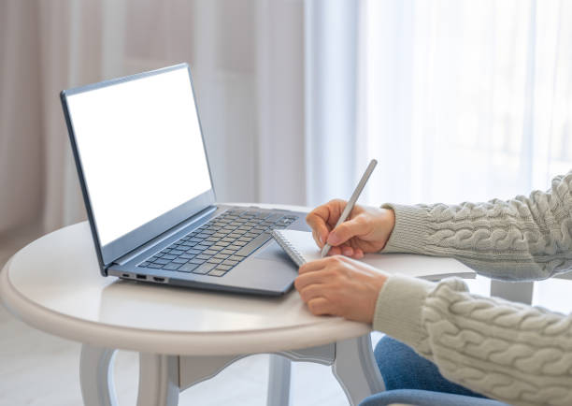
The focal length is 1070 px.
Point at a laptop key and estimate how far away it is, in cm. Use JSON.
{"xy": [253, 244], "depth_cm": 137.0}
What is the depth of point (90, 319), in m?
1.181
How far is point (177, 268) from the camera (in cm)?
127.5
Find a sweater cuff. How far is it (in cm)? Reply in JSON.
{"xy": [402, 309], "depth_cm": 117.6}
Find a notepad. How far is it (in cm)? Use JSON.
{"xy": [382, 262], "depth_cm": 135.4}
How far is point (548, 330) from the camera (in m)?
1.134
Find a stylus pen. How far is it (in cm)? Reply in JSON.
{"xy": [351, 201], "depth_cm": 135.4}
